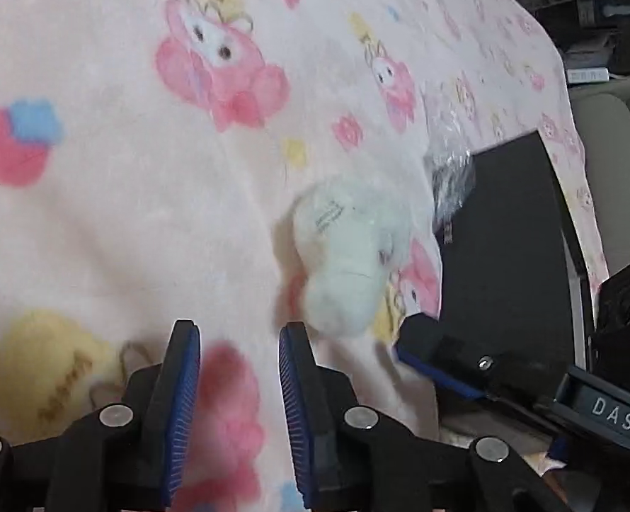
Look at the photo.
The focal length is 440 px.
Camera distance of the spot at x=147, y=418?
About 79 millimetres
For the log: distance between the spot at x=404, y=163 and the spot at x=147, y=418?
About 281 millimetres
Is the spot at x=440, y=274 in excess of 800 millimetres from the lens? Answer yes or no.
No
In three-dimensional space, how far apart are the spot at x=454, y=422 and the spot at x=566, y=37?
About 2283 millimetres
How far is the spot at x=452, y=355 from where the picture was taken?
About 165 millimetres
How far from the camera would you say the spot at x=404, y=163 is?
About 320 millimetres
